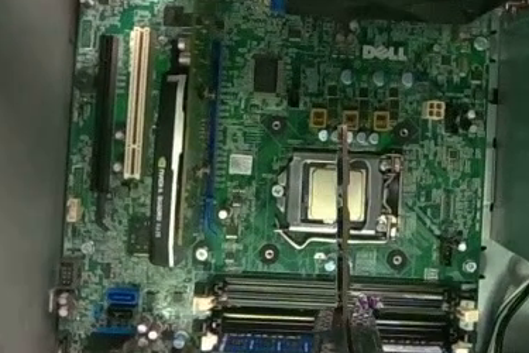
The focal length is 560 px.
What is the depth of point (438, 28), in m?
0.334
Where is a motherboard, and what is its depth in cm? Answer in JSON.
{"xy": [213, 96], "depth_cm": 31.1}
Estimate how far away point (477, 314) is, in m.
0.318
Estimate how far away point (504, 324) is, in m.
0.325
